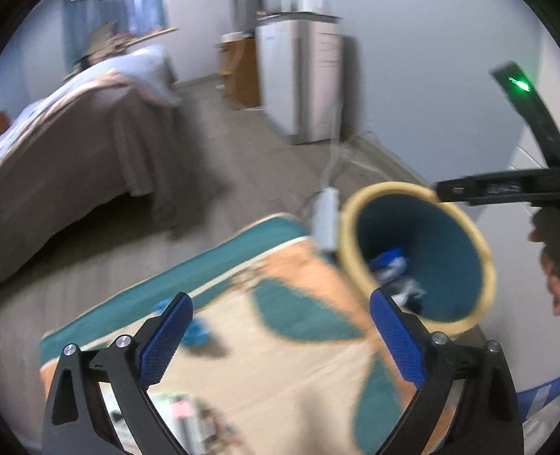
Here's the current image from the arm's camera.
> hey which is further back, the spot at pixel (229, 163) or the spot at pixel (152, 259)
the spot at pixel (229, 163)
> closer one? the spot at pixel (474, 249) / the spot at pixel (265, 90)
the spot at pixel (474, 249)
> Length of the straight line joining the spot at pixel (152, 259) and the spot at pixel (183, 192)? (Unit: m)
0.295 m
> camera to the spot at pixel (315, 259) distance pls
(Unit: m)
0.283 m
